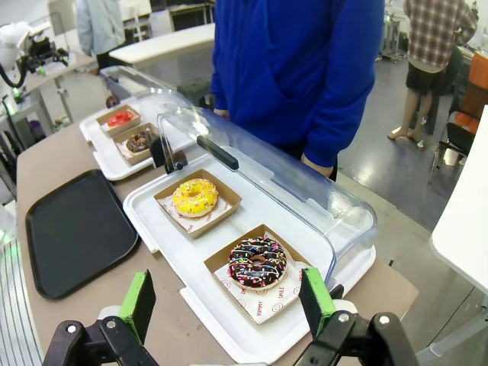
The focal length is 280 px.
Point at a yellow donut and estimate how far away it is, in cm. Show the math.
Pixel: (195, 197)
Opposite edges: (175, 208), (215, 188)
Span in pixels = √((215 − 175)² + (208 − 188)²) = 45 px
Actual span ≈ 9.1 cm
Depth = focal length × actual span / span in pixels = 280 × 9.1 / 45 = 56.6 cm
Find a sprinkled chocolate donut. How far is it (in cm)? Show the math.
Pixel: (249, 274)
Opposite edges: (229, 262), (286, 262)
Span in pixels = 286 − 229 = 57 px
Actual span ≈ 9.2 cm
Depth = focal length × actual span / span in pixels = 280 × 9.2 / 57 = 45.2 cm
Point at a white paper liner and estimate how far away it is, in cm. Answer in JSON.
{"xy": [192, 224], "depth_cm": 53.3}
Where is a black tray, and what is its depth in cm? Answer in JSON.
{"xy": [80, 230], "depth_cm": 54.2}
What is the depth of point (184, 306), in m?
0.417
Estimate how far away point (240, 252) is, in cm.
44.3
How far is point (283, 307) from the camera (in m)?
0.386
